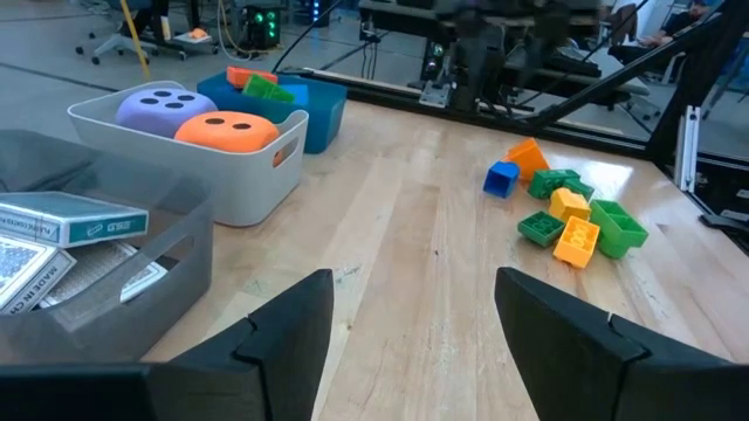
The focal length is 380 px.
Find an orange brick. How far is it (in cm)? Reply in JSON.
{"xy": [576, 246], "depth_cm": 38.4}
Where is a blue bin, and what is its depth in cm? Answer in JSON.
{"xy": [225, 94], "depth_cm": 48.7}
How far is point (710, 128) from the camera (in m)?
2.897
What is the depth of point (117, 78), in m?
2.327
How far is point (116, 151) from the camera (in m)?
0.343
